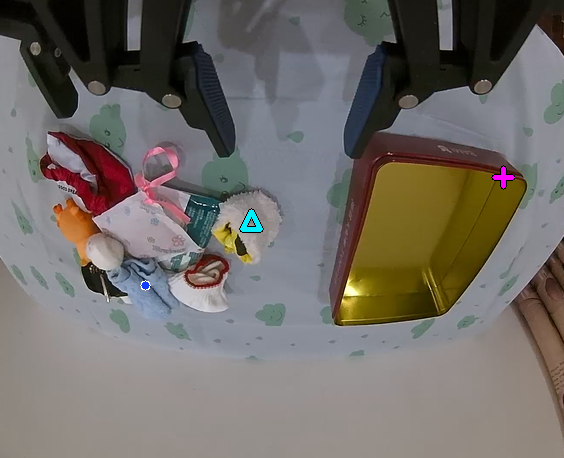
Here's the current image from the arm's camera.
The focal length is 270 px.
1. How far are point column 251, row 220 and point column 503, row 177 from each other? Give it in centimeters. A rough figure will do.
27 cm
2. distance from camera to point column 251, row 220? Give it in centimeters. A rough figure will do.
23 cm
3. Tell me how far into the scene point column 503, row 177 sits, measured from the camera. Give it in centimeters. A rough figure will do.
21 cm
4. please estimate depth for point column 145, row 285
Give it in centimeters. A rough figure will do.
26 cm
